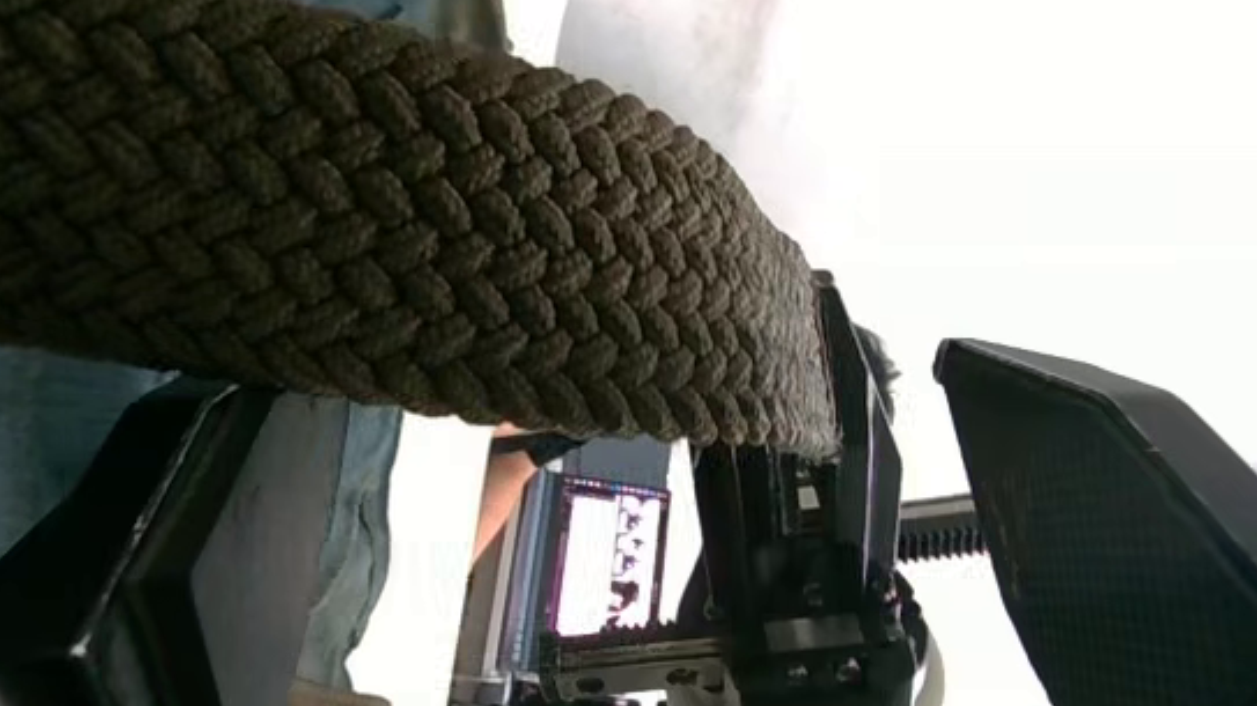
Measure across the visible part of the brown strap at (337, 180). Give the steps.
Actual size ≈ 2.7 cm
Edges: (299, 389), (367, 23)
Size in the image = √((367 - 299)² + (389 - 23)²) = 372 px
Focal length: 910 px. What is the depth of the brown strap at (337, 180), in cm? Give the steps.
Distance = focal length × actual size / size in the image = 910 × 2.7 / 372 = 6.6 cm
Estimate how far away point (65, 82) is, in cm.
6.0
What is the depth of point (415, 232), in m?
0.07
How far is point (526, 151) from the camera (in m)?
0.07
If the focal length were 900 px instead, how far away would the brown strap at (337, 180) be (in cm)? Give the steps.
Distance = focal length × actual size / size in the image = 900 × 2.7 / 372 = 6.5 cm
